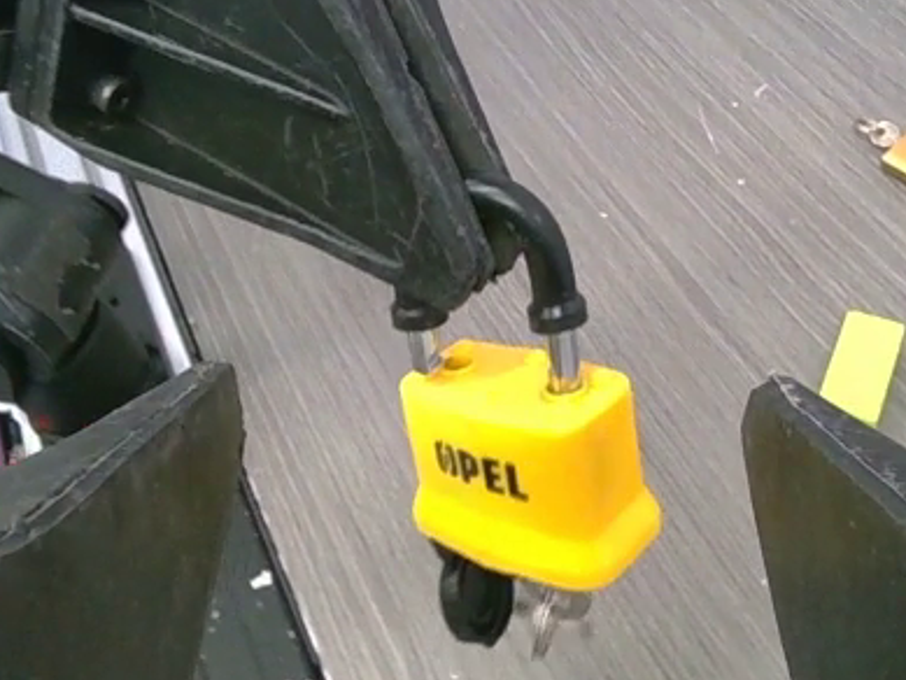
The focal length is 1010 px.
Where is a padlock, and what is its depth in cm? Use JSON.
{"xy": [536, 501], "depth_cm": 17.9}
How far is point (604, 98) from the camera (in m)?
0.574
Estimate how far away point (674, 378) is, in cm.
46.4
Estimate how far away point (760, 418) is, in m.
0.142
